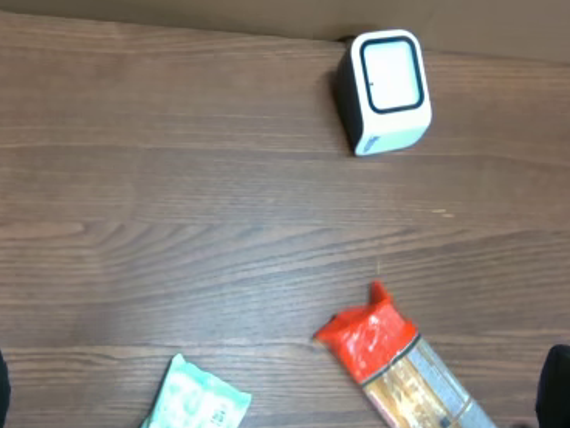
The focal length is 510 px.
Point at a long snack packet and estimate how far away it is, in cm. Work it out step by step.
Pixel: (440, 424)
Endpoints: (380, 409), (440, 361)
Span in the image = sqrt((440 - 380)^2 + (409 - 361)^2) = 77 px
Physical span ≈ 8.2 cm
Depth = focal length * physical span / span in the image = 510 * 8.2 / 77 = 54.3 cm
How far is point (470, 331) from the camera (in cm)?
56.5
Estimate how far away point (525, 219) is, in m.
0.63
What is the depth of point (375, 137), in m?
0.57
